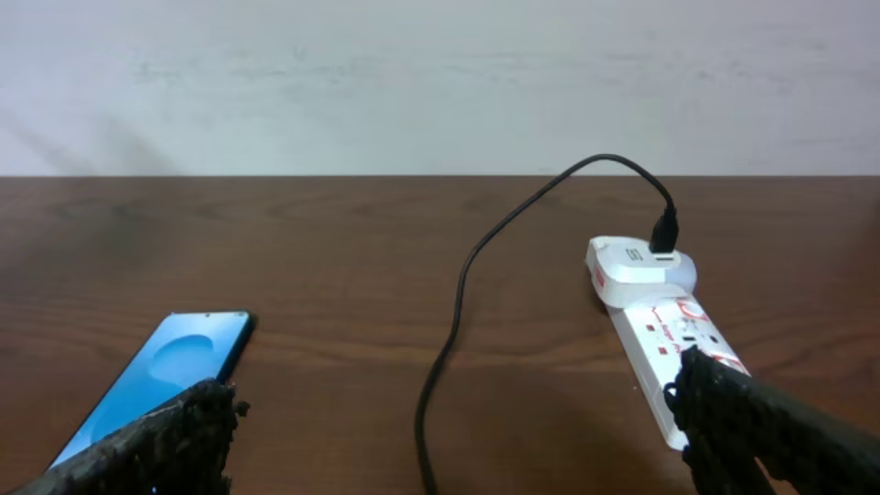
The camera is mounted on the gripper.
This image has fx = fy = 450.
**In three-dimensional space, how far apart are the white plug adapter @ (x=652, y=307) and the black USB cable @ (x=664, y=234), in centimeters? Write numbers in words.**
Five centimetres.

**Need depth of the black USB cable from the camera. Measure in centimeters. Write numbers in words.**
Thirty-three centimetres.

